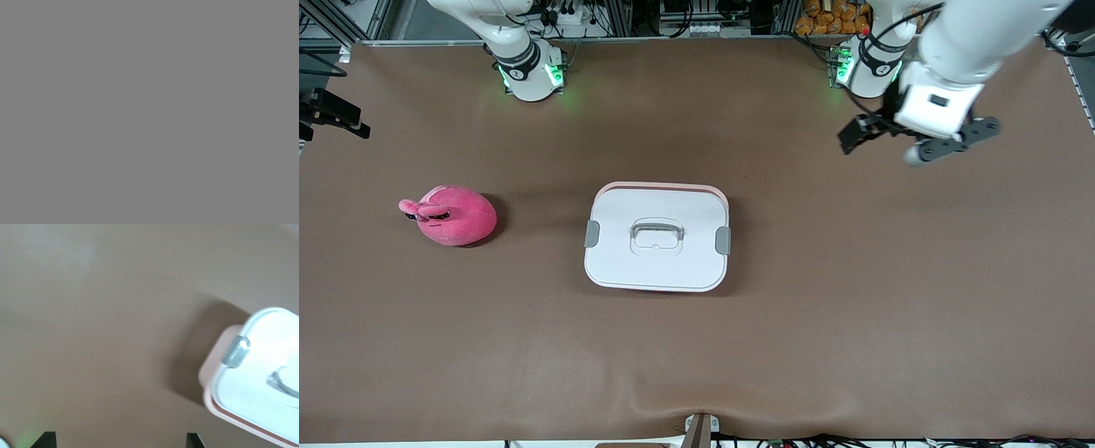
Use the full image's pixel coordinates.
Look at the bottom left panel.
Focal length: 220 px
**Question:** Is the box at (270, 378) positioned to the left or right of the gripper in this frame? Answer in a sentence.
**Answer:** To center on the box at (270, 378), the arm must translate right.

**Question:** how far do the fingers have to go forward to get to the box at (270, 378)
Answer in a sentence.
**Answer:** The forward distance from the fingertips along the gripper's axis to the box at (270, 378) is 299mm.

